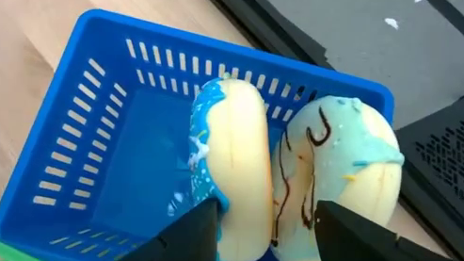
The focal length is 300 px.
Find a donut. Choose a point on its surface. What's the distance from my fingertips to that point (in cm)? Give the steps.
Where the fingertips would meet: at (265, 210), depth ≈ 10.9 cm
Donut: at (229, 160), depth ≈ 10.3 cm
Forward = object depth - fingertip depth = 10.3 - 10.9 = -0.6 cm
Right of the fingertips ≈ -1.3 cm
Down from the fingertips ≈ -1.8 cm
Total distance = sqrt(forward^2 + right^2 + down^2) = sqrt((-0.6)^2 + (-1.3)^2 + (-1.8)^2) = 2.3 cm
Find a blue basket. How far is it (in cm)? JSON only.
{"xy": [99, 176], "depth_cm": 17.3}
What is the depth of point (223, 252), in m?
0.112
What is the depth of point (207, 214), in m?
0.090
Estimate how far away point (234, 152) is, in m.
0.103
